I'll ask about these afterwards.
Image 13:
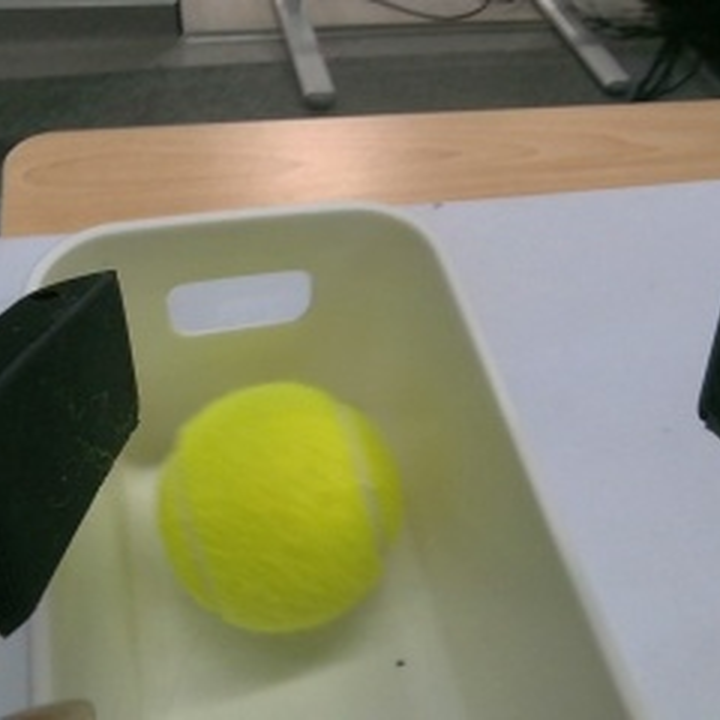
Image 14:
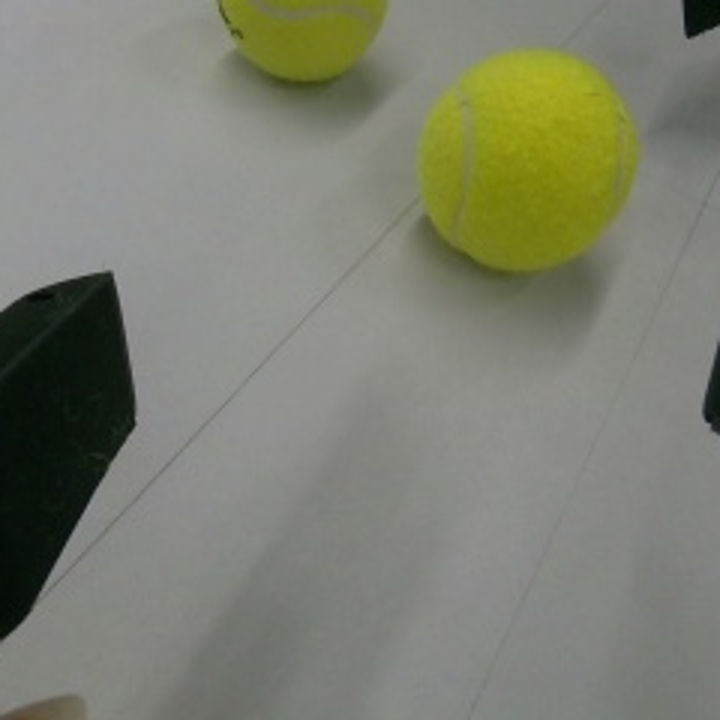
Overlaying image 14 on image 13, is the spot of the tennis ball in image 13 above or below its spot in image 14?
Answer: below
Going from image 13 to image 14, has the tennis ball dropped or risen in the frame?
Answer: risen
